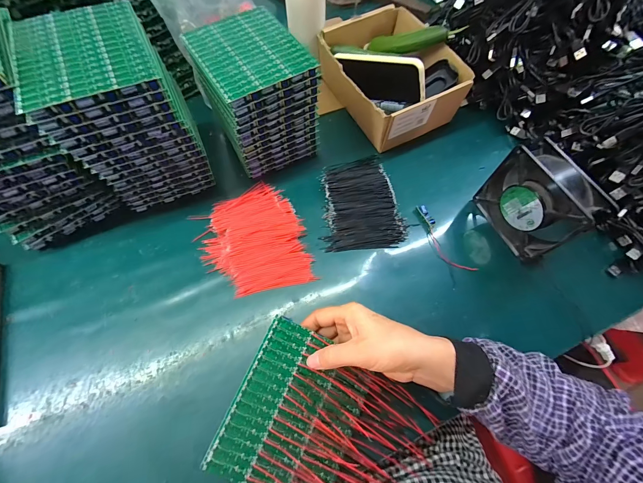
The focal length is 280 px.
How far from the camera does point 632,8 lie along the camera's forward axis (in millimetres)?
382

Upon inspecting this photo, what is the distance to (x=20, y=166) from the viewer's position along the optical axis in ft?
1.013

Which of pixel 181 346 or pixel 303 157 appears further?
pixel 303 157

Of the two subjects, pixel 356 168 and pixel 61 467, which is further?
pixel 356 168

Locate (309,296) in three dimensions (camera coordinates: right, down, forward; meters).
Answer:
(-0.016, 0.074, 0.380)

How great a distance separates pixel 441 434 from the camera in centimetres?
37.7

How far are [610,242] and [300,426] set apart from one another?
49.7 centimetres

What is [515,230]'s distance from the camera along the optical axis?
0.393 metres

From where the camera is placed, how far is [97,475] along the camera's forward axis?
0.290m

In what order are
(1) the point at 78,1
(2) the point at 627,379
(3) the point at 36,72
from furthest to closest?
(2) the point at 627,379
(1) the point at 78,1
(3) the point at 36,72

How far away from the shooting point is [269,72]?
1.118 ft

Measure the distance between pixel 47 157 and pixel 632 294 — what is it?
0.741 meters

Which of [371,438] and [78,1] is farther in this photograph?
[78,1]

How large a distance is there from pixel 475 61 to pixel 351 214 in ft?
1.114

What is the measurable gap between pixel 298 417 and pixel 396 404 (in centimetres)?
10.8

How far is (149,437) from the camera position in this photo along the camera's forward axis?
306mm

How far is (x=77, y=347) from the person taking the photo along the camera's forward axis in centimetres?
34.4

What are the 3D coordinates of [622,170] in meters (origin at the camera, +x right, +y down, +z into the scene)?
(0.398, -0.094, 0.375)

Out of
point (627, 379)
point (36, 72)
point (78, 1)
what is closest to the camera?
point (36, 72)

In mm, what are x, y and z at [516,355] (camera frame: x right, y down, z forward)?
(200, 117, 290)

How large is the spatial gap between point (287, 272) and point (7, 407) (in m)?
0.345

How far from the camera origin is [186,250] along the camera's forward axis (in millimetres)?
406

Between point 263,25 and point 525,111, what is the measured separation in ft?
1.421
